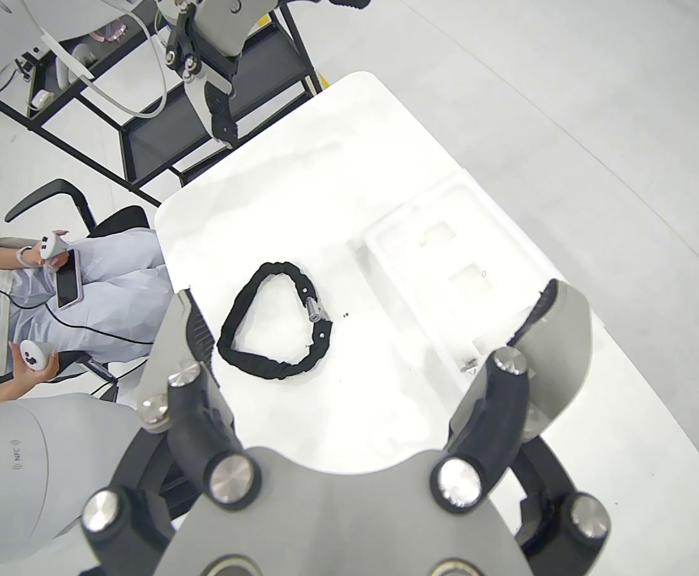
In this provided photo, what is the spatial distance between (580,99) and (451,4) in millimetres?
895

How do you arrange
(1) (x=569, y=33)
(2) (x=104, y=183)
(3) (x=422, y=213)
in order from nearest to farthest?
(3) (x=422, y=213), (1) (x=569, y=33), (2) (x=104, y=183)

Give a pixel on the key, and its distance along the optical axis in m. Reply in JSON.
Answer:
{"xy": [470, 364], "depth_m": 0.413}

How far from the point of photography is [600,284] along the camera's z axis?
940mm

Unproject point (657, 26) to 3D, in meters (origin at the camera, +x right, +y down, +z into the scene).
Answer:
(1.390, -1.172, 1.088)

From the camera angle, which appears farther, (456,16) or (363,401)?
(456,16)

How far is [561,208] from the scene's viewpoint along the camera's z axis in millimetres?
1037

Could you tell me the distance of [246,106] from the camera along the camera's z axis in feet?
3.226

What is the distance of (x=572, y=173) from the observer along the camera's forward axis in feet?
3.458

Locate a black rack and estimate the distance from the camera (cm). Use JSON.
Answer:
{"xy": [257, 72], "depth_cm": 101.5}

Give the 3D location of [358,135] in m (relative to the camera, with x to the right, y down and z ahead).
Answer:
(0.015, -0.306, 0.590)

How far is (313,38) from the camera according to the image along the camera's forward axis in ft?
5.416

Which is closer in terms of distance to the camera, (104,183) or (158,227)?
(158,227)

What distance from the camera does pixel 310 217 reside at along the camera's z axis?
1.892 feet

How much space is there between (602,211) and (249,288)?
3.931 feet

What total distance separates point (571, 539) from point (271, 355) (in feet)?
1.671

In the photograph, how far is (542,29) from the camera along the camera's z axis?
124.2 cm

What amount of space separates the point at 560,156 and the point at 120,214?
1.560m

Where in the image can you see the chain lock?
(272, 324)

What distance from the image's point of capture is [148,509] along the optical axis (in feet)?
0.240
